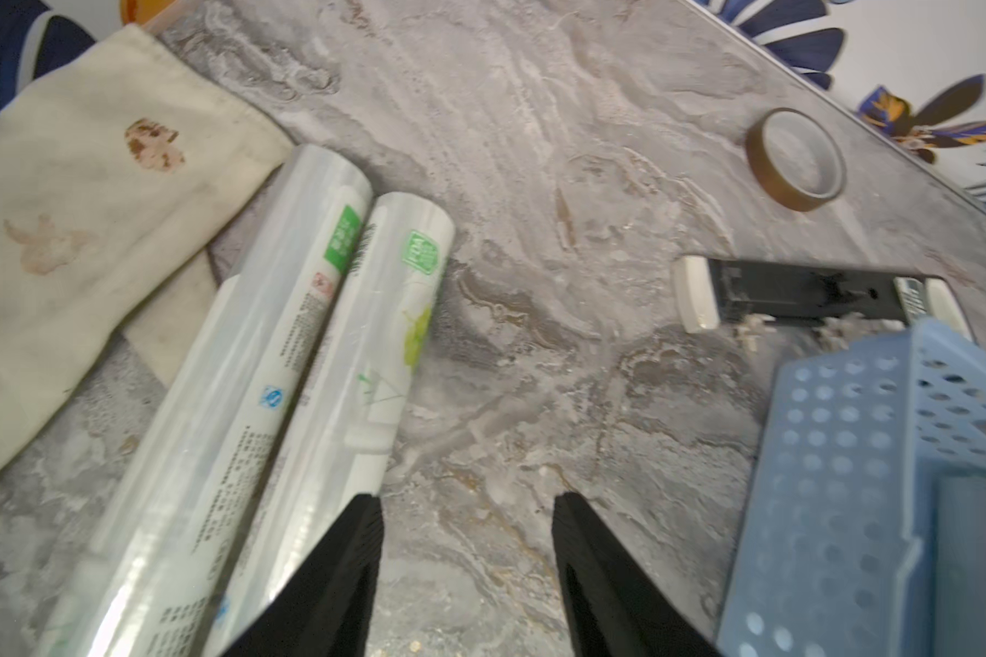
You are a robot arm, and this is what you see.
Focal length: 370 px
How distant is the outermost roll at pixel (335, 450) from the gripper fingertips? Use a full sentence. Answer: Measured from the fingertips, the outermost roll at pixel (335, 450) is 9.0 centimeters away.
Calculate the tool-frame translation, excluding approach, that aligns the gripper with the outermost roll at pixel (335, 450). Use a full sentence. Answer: To line the gripper up with the outermost roll at pixel (335, 450) in its own frame, it should move 5.9 centimeters left and 3.7 centimeters down.
